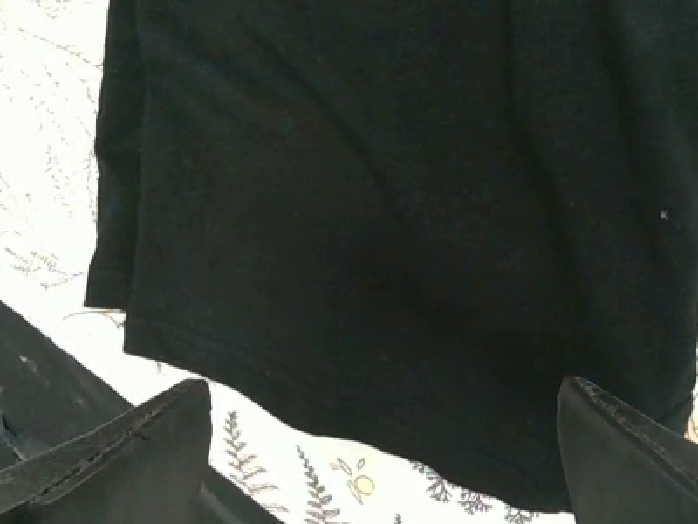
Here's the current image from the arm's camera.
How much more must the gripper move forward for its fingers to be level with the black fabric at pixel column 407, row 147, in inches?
Something like 3.0 inches.
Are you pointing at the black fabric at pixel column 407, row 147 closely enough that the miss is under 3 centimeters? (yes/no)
Yes.
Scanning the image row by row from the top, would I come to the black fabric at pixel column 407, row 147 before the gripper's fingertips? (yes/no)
Yes.
